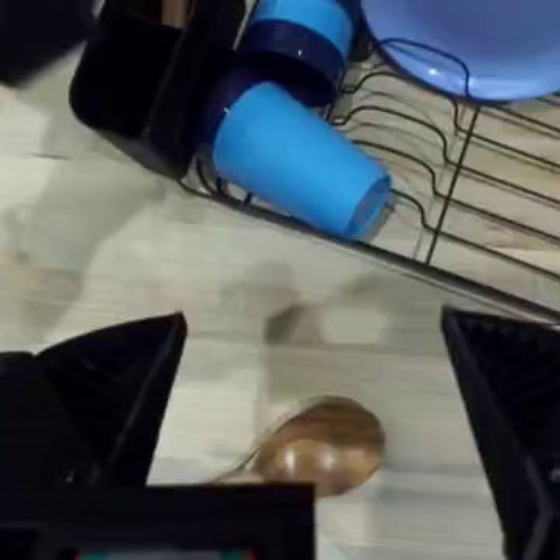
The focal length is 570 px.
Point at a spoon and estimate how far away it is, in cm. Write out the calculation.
Position in the image: (315, 445)
Edges: (281, 421), (331, 495)
Size in the image = sqrt((331 - 281)**2 + (495 - 421)**2) = 89 px
Real size ~ 6.3 cm
Distance from the camera = focal length * real size / size in the image = 570 * 6.3 / 89 = 40.3 cm
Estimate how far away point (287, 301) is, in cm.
44.6
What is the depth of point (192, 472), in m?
0.44
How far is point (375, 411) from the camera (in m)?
0.44
